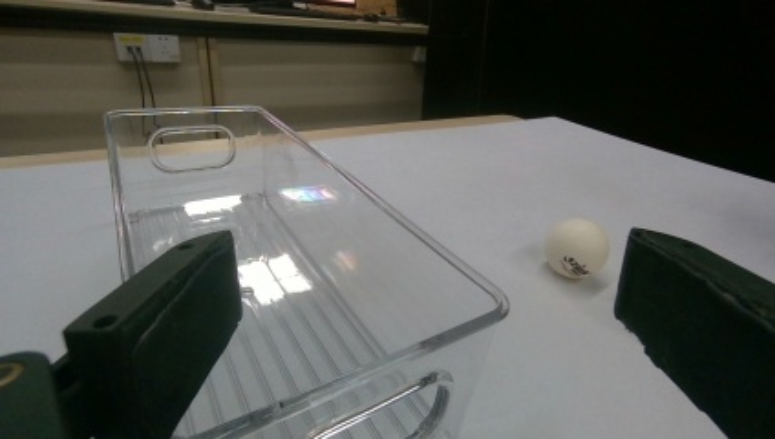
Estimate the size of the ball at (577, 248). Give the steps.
Physical size ≈ 3.9 cm
Endpoints: (545, 248), (609, 248)
Size in pixels = 609 − 545 = 64 px
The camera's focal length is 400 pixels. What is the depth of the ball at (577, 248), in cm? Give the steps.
Distance = focal length × physical size ÷ size in pixels = 400 × 3.9 ÷ 64 = 24.4 cm
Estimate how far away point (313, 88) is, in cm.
162.8
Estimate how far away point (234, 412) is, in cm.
16.3
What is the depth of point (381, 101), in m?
1.840
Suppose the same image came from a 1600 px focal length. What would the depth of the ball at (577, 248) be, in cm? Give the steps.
Distance = focal length × physical size ÷ size in pixels = 1600 × 3.9 ÷ 64 = 97.5 cm
